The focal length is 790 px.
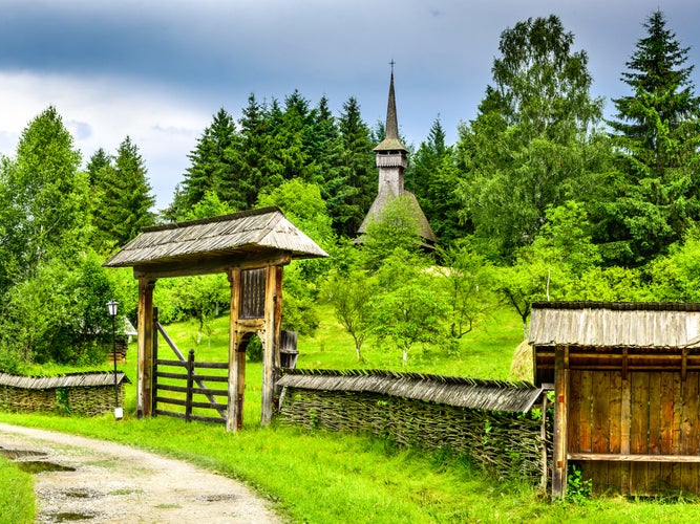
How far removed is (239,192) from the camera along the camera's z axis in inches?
2406

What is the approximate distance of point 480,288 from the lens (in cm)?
4126

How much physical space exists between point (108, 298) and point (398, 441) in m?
27.5

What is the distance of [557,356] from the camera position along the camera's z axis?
1138 centimetres

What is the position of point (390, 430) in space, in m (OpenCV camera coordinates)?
(0.78, 3.19, 15.05)

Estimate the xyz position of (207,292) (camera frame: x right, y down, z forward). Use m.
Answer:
(-7.97, 1.73, 44.36)

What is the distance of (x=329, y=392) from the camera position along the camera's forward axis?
16.7 m

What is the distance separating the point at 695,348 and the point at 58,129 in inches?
1736

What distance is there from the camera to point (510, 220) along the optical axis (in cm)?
4579

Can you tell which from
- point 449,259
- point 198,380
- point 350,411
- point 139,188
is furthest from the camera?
point 139,188

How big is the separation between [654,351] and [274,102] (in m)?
61.2

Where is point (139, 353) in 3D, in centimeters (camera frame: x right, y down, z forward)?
(-570, 248, 2148)

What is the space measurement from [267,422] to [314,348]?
25619mm

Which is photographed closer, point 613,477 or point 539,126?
point 613,477

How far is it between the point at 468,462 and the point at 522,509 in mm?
1968

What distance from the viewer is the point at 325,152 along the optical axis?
228 feet

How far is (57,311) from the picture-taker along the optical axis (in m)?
37.1

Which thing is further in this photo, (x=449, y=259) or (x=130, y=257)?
(x=449, y=259)

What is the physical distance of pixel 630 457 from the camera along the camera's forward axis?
1136cm

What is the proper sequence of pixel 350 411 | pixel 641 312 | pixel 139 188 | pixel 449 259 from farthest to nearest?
pixel 139 188 → pixel 449 259 → pixel 350 411 → pixel 641 312

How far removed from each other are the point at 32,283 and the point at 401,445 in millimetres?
28861

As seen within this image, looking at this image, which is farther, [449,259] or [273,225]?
[449,259]

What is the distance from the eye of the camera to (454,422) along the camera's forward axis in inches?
528
